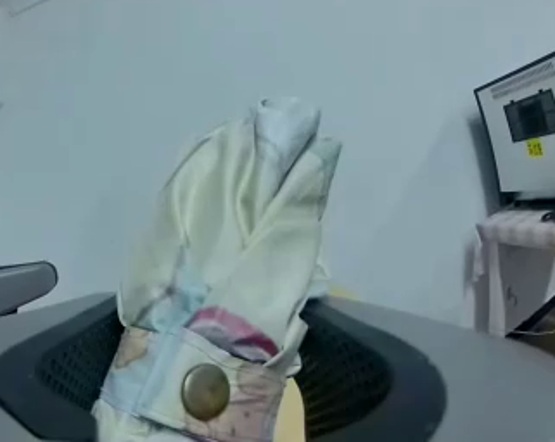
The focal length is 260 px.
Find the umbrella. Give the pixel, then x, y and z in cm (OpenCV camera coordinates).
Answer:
(234,233), at (-1.5, 0.5, 9.1)

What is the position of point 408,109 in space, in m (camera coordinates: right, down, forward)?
(0.526, -0.404, 0.942)

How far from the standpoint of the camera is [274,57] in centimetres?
83.0

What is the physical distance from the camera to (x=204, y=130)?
81.1cm

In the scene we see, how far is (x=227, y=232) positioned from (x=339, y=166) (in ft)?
2.855

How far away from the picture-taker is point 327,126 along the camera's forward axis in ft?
2.910

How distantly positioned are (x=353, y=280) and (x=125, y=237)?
80.7 centimetres

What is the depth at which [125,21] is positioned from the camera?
2.316 ft

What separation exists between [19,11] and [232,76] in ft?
3.769

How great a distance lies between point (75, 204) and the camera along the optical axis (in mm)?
750

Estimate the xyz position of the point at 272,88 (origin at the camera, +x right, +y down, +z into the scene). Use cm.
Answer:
(-0.3, -45.6, 84.0)

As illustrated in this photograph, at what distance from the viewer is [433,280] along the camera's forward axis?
3.342 feet

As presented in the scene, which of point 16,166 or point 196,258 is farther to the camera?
point 16,166

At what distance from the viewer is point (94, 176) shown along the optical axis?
0.754 m

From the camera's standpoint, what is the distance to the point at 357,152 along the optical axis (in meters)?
0.915

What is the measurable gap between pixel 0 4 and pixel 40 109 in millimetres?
783

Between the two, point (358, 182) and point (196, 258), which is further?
point (358, 182)
